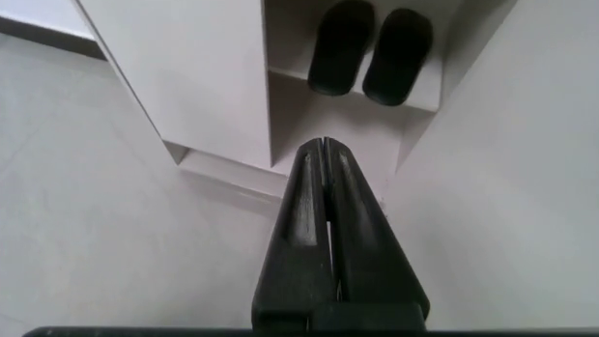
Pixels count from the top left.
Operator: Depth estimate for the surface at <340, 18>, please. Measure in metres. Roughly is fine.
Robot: 0.58 m
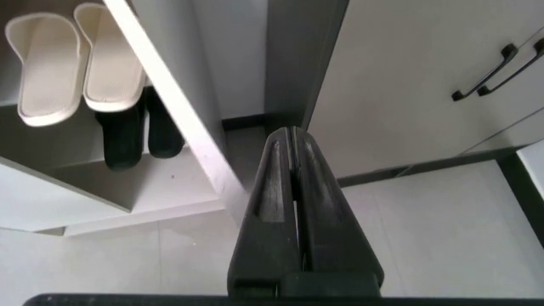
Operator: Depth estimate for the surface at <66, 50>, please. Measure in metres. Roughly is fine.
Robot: 0.40 m
